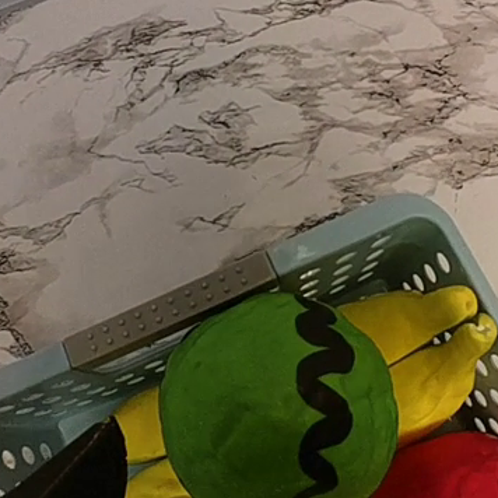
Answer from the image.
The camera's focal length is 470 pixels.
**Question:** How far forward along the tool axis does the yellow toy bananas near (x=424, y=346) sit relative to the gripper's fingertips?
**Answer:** Around 80 mm forward.

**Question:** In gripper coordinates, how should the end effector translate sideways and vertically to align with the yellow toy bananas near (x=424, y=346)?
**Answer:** Go 46 mm to the right and 40 mm down.

